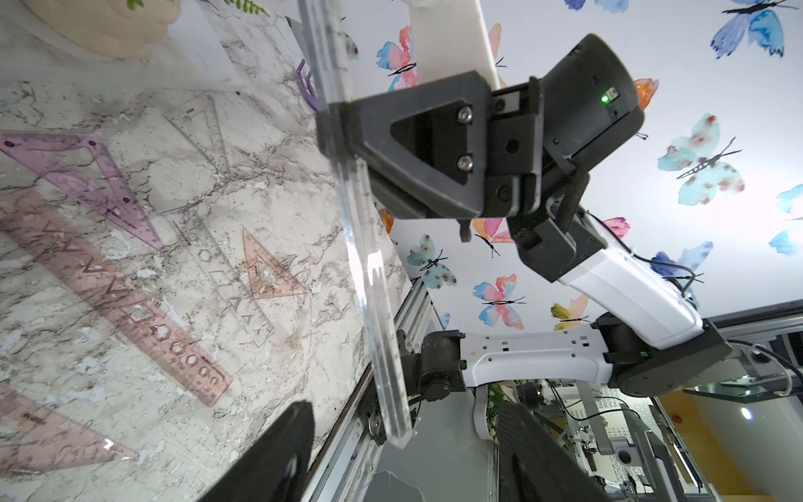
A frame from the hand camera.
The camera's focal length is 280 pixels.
gripper to the long pink ruler at 118,300: go left or go right?

From the hand's current position, the long pink ruler at 118,300 is to the left.

How far must the arm move sideways so the gripper is aligned with the small pink set square at 265,274?

Seen from the wrist camera, the small pink set square at 265,274 is offset from the fingertips by 0.175 meters left.

Should the jaws be shifted right to match up with the purple set square at 86,173?

No

Depth reading at the small pink set square at 265,274?

The estimated depth of the small pink set square at 265,274 from the camera is 0.355 meters.

Which one, up or down in the camera frame, makes the tool point straight at the purple set square at 86,173?

As shown by the wrist cam, the gripper reaches the purple set square at 86,173 in aim by moving up.

